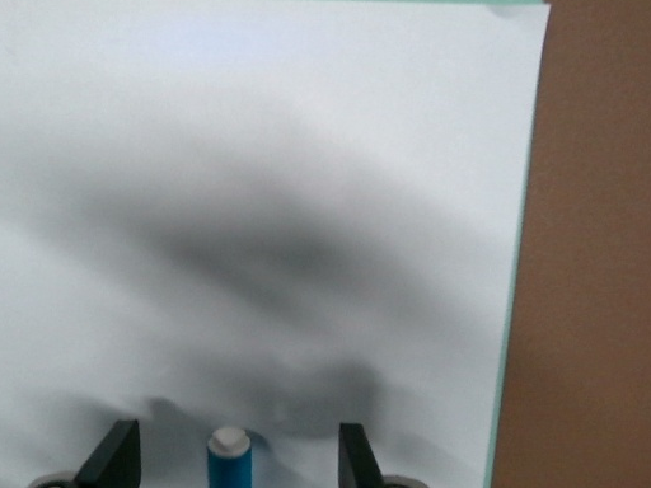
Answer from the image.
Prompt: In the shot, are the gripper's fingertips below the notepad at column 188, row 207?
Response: Yes.

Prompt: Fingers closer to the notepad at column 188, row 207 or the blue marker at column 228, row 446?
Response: From the fingertips, the nearer of the blue marker and the notepad is the blue marker.

